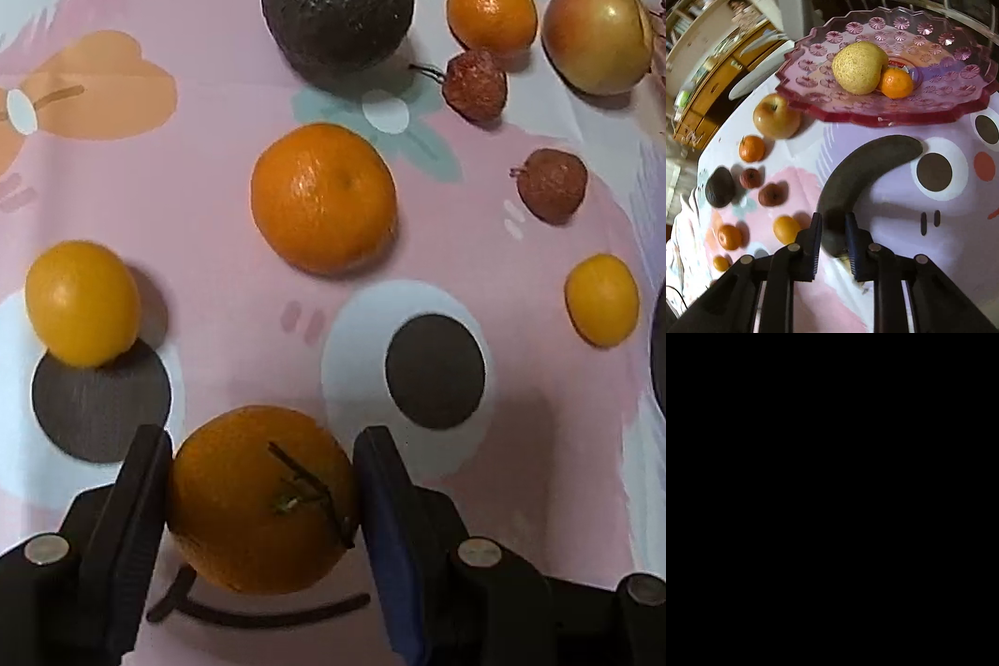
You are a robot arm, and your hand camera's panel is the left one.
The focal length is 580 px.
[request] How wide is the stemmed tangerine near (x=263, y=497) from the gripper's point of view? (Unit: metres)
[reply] 0.036 metres
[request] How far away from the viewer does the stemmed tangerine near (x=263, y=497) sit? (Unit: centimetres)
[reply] 10.2 centimetres
